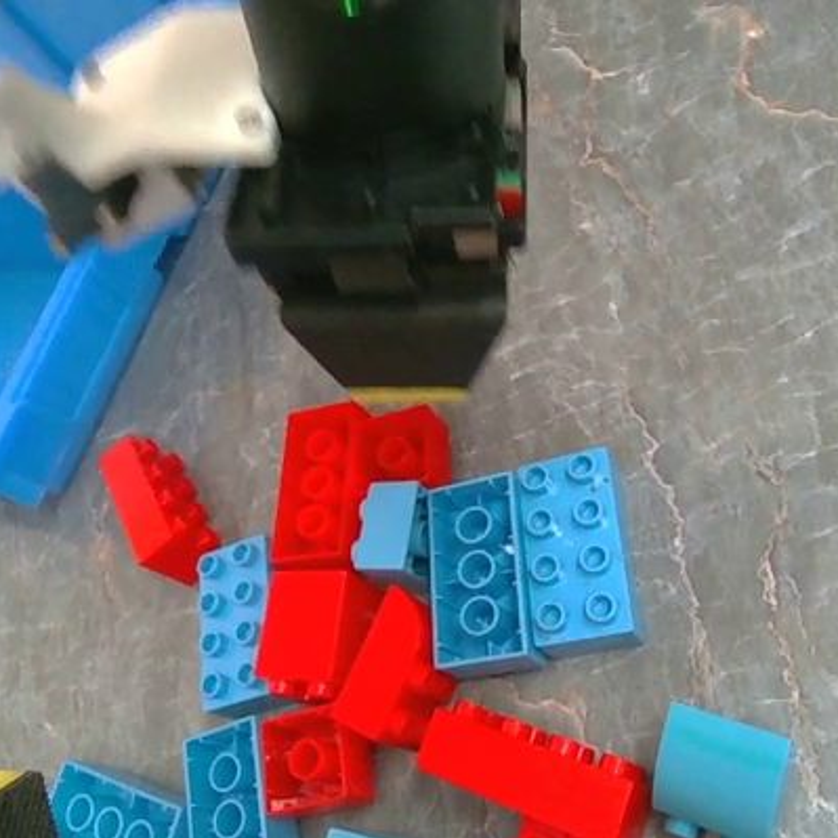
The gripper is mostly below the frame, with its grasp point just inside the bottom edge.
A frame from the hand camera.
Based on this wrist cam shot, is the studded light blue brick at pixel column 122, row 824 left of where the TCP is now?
yes
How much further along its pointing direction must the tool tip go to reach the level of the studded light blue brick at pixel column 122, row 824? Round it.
15cm
